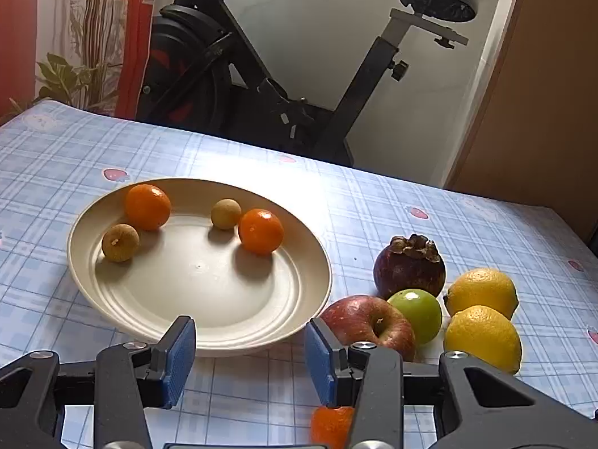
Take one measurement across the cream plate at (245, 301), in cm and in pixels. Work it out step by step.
Physical size: about 19.2 cm
Edge pixels: (70, 232), (327, 299)
Apparent size = sqrt((327 - 70)^2 + (299 - 232)^2) = 266 px
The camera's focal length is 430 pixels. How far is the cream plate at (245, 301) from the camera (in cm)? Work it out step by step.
Depth = focal length * physical size / apparent size = 430 * 19.2 / 266 = 31.0 cm
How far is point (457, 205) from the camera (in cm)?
54.1
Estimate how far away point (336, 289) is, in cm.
34.4
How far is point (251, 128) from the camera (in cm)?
121.3
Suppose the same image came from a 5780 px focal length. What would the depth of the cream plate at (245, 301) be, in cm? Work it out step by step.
Depth = focal length * physical size / apparent size = 5780 * 19.2 / 266 = 417.2 cm
